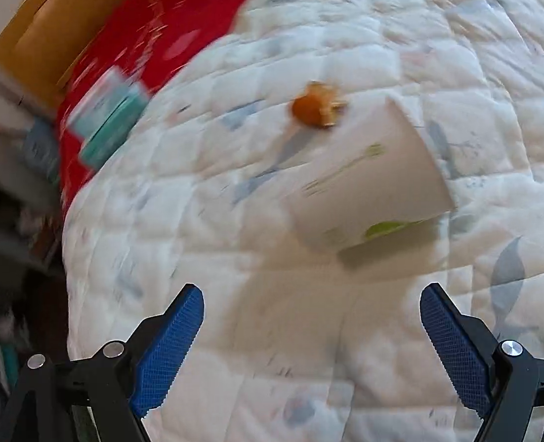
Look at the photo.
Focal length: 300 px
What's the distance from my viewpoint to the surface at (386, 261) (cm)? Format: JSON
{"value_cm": 17.5}
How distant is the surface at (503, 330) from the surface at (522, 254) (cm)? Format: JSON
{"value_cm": 4.3}
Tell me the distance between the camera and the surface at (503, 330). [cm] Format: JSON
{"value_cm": 11.0}
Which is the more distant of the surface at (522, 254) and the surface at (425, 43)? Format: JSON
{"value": "surface at (425, 43)"}
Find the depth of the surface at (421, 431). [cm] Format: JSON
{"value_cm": 11.7}
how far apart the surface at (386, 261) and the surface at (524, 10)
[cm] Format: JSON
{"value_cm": 31.8}
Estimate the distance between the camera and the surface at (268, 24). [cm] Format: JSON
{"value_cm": 37.8}
